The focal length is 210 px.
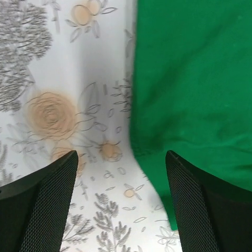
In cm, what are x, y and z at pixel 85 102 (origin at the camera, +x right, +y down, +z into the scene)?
(-3.1, -1.8, 15.8)

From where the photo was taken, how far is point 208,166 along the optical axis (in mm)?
174

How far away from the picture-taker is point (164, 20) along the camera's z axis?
5.35 inches

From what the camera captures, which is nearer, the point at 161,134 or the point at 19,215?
the point at 19,215

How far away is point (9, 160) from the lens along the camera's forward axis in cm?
17.6

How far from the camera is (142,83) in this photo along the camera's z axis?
151 mm

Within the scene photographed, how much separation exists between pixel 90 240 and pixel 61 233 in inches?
4.77

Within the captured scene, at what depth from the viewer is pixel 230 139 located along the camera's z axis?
16.5cm

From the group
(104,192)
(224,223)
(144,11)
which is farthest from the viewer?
(104,192)

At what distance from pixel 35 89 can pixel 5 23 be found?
0.047 meters

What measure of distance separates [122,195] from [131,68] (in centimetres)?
11.5

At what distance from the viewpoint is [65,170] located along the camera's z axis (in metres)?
0.117

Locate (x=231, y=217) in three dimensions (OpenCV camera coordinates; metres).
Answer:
(0.030, 0.026, 0.058)

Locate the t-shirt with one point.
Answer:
[207,79]

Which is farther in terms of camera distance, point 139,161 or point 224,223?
point 139,161

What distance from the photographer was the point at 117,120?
0.164 metres

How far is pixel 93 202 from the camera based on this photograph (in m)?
0.194

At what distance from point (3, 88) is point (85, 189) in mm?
108
